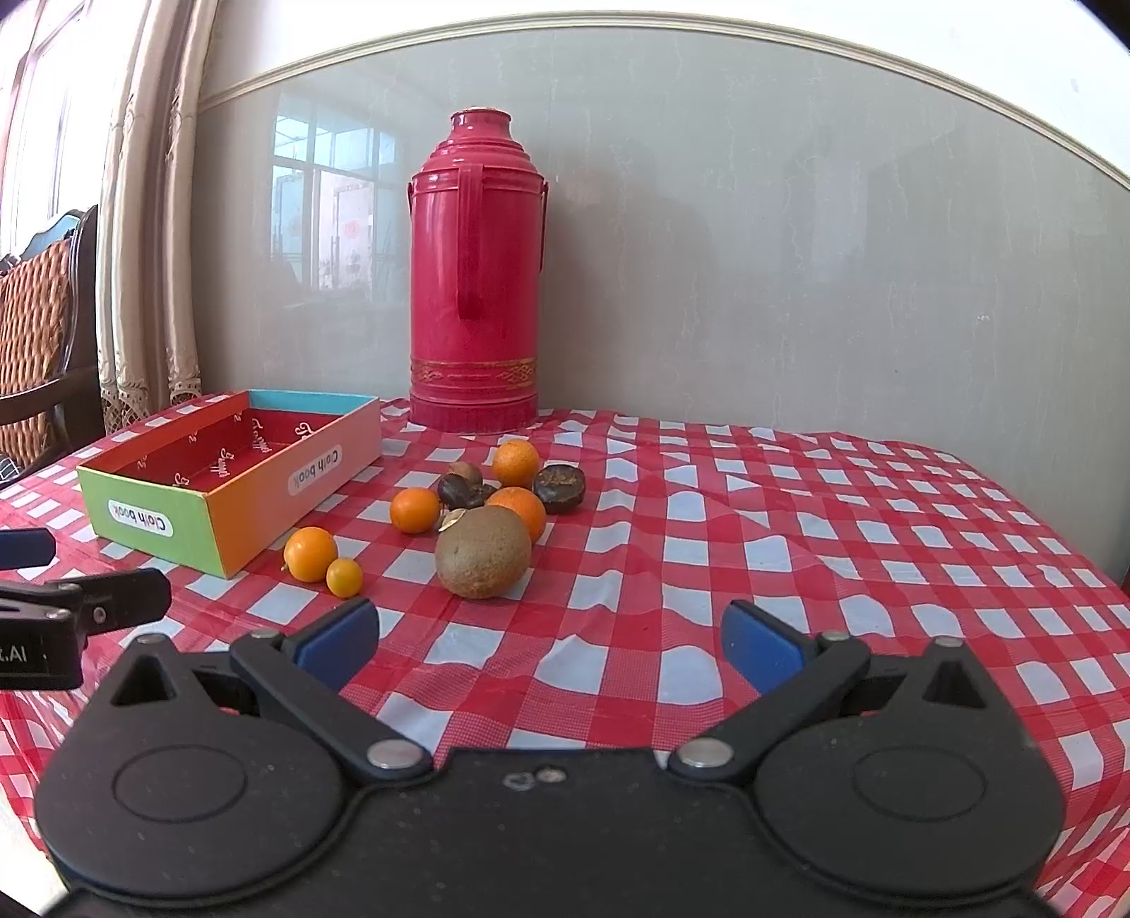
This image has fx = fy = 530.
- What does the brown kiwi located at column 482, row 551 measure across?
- Looks like 0.053 metres.
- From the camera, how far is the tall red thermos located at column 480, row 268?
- Roughly 0.475 metres from the viewpoint.
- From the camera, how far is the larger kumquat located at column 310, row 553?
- I'd say 0.277 metres.
